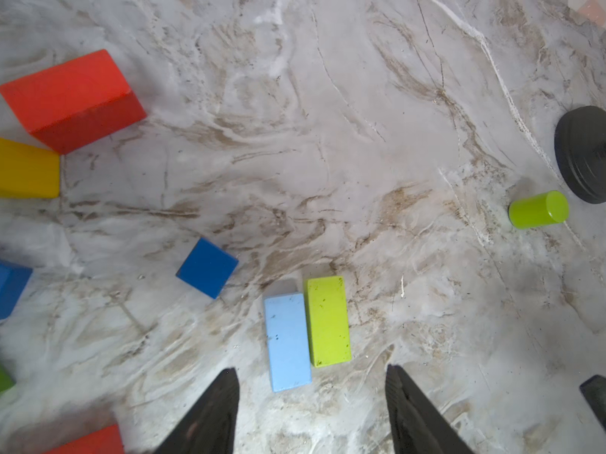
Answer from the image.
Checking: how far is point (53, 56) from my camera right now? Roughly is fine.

Roughly 192 millimeters

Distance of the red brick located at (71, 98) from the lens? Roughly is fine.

Roughly 164 millimeters

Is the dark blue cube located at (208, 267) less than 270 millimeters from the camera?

Yep

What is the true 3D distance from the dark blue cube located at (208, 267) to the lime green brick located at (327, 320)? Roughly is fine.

Roughly 93 millimeters

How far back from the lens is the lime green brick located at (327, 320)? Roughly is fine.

Roughly 190 millimeters

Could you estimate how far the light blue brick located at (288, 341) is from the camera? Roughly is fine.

Roughly 181 millimeters

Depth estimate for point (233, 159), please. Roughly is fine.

Roughly 208 millimeters

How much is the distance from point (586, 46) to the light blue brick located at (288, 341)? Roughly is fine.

Roughly 534 millimeters

